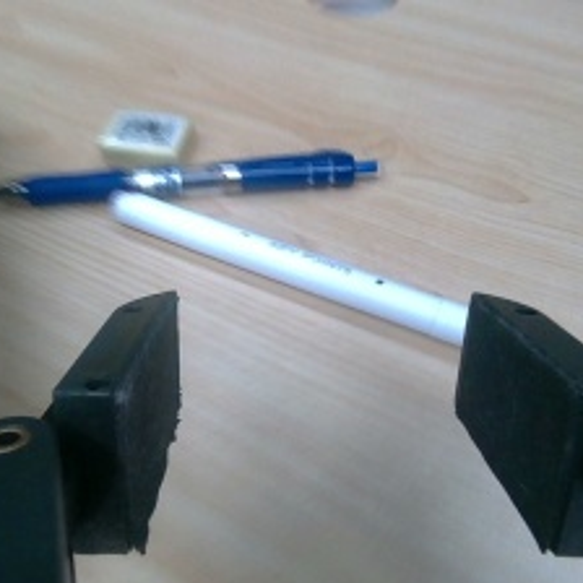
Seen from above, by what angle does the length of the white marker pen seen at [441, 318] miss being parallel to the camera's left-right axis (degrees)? roughly 24°
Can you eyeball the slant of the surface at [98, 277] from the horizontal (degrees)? roughly 0°
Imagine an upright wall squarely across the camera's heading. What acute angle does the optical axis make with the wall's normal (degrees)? roughly 55°
